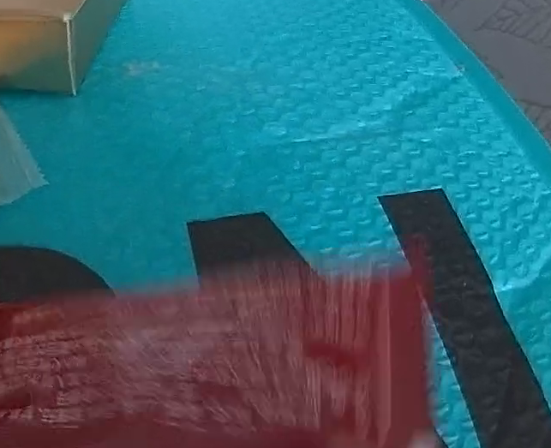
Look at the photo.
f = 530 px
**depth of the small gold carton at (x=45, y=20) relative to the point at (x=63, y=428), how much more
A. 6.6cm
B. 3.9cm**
A

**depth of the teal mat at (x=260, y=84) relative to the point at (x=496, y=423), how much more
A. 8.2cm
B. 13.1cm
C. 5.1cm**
A

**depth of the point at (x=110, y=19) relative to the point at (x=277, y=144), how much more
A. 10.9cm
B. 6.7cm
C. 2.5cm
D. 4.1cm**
D

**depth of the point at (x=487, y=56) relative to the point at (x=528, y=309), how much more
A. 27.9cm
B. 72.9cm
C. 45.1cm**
A

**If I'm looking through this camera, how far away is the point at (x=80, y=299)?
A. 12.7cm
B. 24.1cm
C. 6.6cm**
A

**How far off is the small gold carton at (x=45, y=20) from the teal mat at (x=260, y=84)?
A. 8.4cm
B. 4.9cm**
A

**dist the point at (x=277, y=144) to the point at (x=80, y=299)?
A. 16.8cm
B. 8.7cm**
B

